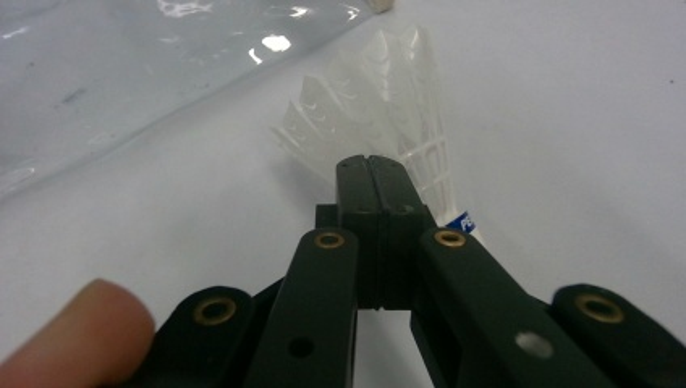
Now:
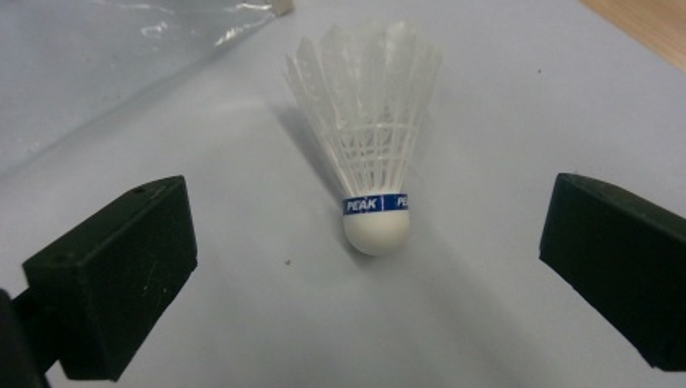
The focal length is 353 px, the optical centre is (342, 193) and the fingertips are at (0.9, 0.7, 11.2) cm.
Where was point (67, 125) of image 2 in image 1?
[152, 112]
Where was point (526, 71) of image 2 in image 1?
[656, 82]
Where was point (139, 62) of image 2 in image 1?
[230, 53]
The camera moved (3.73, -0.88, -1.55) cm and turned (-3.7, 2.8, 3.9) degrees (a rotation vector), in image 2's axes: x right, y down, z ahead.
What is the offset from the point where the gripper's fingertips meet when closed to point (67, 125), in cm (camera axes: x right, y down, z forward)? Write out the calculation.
Match in image 1: (152, 112)
Lens distortion: small
With the camera's turn undone = (152, 112) rotated by (3.7, -2.8, -3.9) degrees = (120, 99)
Shift in x = 120 − 67 = 53 px
Pixels from centre = 120 − 342 = -222 px
Depth = (focal length × move right − pixels from centre × move ahead) ÷ shift = (353 × 3.73 − (-222) × (-1.55)) ÷ 53 = (1316.69 − 344.1) ÷ 53 = 972.59 ÷ 53 = 18.4 cm
Right of the camera ≈ -14.5 cm
Down from the camera ≈ -3.6 cm
From the fingertips = (right, down, depth) − fingertips = (-14.5, -3.6, 18.4) − (0.9, 0.7, 11.2) = (-15.4, -4.3, 7.2) cm
Is that point where the fingertips would close? no
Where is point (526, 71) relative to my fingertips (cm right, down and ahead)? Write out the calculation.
Match in image 1: (656, 82)
Lens distortion: small
With the camera's turn undone = (656, 82) rotated by (3.7, -2.8, -3.9) degrees = (625, 41)
Shift in x = 625 − 526 = 99 px
Pixels from centre = 625 − 342 = 283 px
Depth = (focal length × move right − pixels from centre × move ahead) ÷ shift = (353 × 3.73 − 283 × (-1.55)) ÷ 99 = (1316.69 − (-438.65)) ÷ 99 = 1755.34 ÷ 99 = 17.7 cm
Right of the camera = (x − centre x) × depth ÷ focal length = (526 − 342) × 17.7 ÷ 353 = 9.2 cm
Down from the camera = (y − centre y) × depth ÷ focal length = (71 − 193) × 17.7 ÷ 353 = -6.1 cm
From the fingertips = (right, down, depth) − fingertips = (9.2, -6.1, 17.7) − (0.9, 0.7, 11.2) = (8.3, -6.8, 6.5) cm
Is that point where the fingertips would close? no
